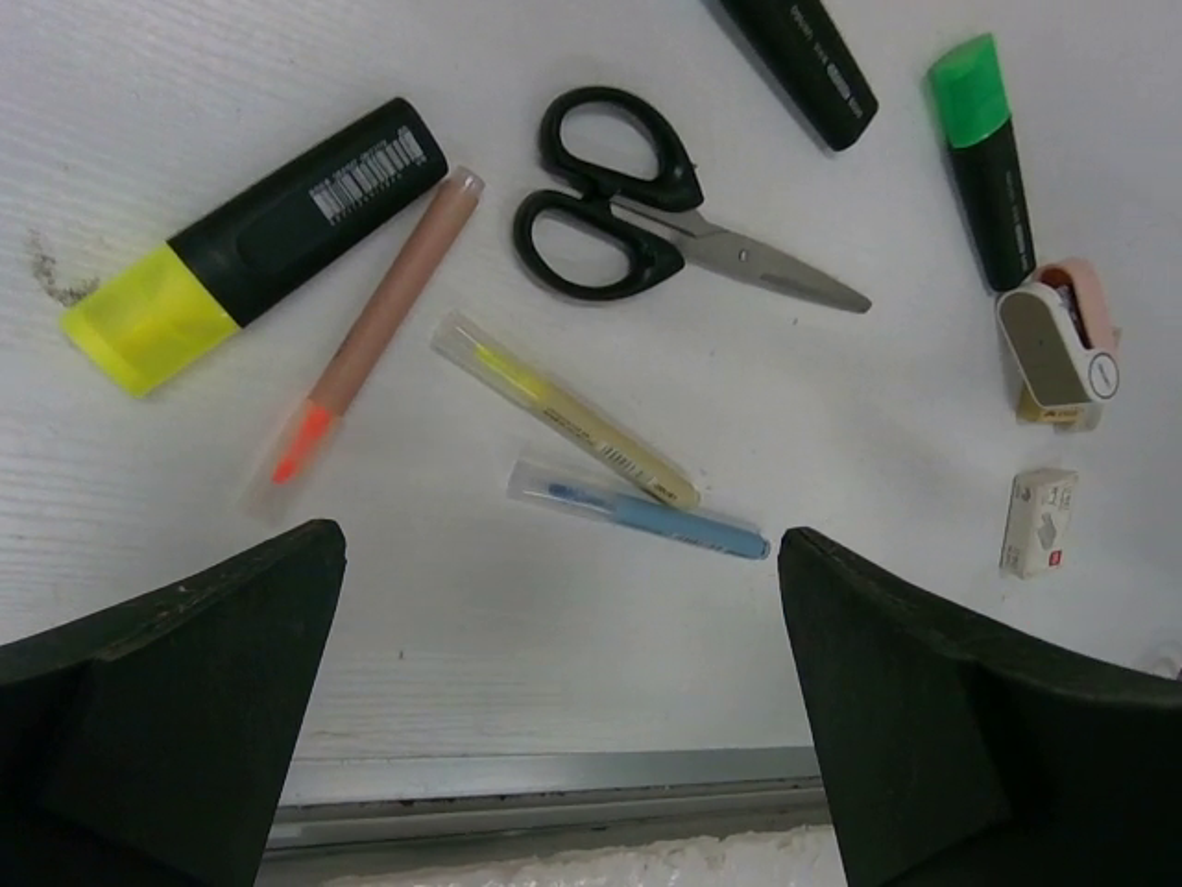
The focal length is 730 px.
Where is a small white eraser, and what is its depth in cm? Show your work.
Position in the image: (1038, 522)
Endpoints: (1026, 580), (1047, 467)
Size in pixels = sqrt((1047 - 1026)^2 + (580 - 467)^2) = 115 px
Actual size: about 6.0 cm
Depth = focal length * actual size / size in pixels = 730 * 6.0 / 115 = 38.1 cm
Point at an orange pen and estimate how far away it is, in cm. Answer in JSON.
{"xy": [370, 342], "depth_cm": 21.0}
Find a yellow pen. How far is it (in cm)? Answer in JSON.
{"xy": [564, 413], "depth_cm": 24.2}
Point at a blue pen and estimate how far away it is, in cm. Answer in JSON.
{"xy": [638, 514], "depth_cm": 26.8}
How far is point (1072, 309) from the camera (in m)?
0.322
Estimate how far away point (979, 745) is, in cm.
7.4
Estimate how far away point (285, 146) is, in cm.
19.2
